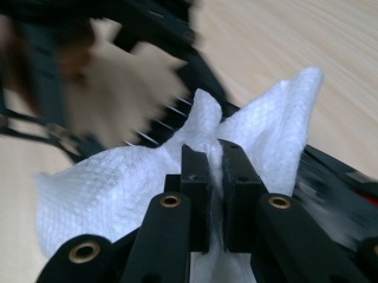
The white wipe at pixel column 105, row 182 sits 95 millimeters from the camera.
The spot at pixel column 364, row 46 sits 224 millimeters from the camera.
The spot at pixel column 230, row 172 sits 79 millimeters from the camera.
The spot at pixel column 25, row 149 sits 167 millimeters from the camera.
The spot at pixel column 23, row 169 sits 158 millimeters from the camera.
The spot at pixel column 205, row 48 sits 226 millimeters from the camera.
